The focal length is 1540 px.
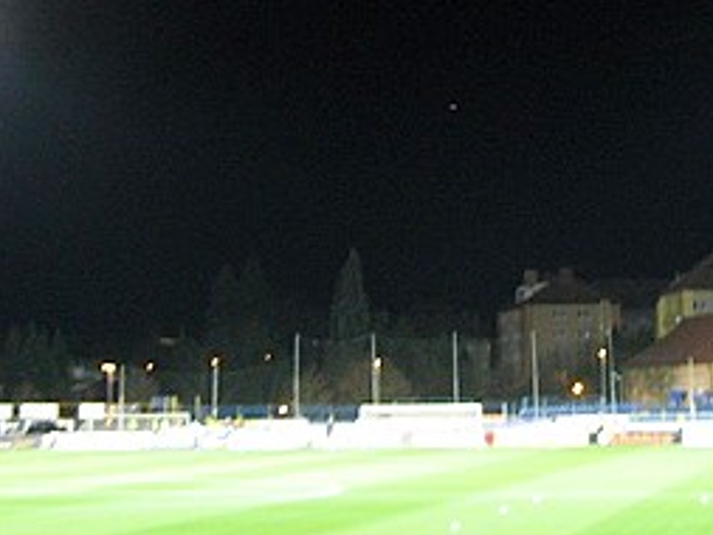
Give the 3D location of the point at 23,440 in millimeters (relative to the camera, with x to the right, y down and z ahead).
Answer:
(-13815, 7233, 66264)

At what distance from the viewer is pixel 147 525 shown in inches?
928

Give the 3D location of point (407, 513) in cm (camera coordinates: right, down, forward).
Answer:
(82, 393, 2470)

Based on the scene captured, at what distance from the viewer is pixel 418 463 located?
142 ft

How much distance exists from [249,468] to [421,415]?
27.9 metres

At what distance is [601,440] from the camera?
5941cm

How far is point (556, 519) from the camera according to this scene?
23.0 metres

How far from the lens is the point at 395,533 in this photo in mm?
21170

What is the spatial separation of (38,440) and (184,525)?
44.3 meters

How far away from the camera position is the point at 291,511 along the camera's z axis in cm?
2574

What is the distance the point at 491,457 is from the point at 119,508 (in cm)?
2111

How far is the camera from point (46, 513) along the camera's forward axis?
2643cm

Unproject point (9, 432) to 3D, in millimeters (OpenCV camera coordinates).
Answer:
(-14905, 7119, 68623)

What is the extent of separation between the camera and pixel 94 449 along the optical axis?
6072cm

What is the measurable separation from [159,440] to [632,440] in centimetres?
1860

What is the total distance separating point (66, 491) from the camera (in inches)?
1286
